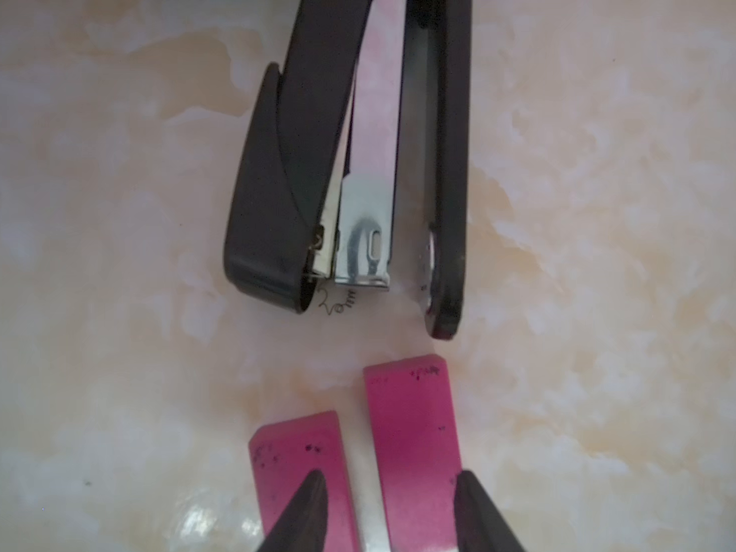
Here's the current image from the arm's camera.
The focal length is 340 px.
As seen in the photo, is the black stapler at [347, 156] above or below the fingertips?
above

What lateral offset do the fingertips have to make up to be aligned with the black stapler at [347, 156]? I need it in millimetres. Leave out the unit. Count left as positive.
13

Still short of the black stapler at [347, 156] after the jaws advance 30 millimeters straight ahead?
yes

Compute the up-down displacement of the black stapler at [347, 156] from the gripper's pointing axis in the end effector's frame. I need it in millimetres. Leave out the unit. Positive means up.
78

